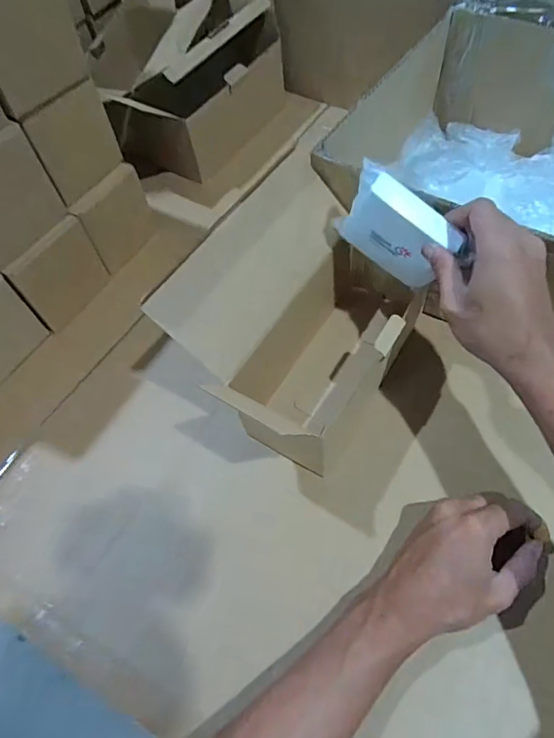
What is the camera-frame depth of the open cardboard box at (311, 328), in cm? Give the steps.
Edge pixels: (218, 229), (378, 388)
Actual size across the line of sight ≈ 21.0 cm
Apparent size = √((378 - 218)² + (388 - 229)²) = 226 px
Focal length ≈ 460 px
Distance from the camera = focal length × actual size / apparent size = 460 × 21.0 / 226 = 42.7 cm
